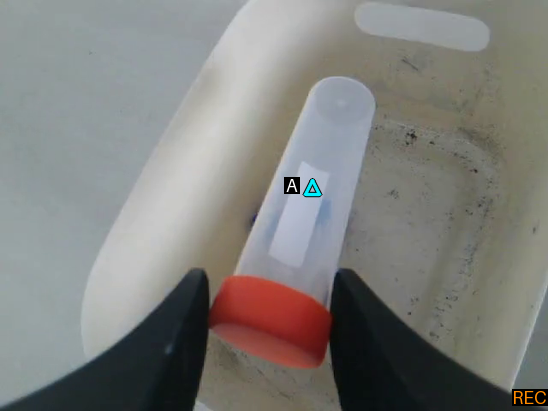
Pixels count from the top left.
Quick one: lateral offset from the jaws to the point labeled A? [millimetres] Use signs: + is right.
+14

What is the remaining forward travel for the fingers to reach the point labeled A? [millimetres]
28

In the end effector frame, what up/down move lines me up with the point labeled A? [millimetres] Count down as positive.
-23

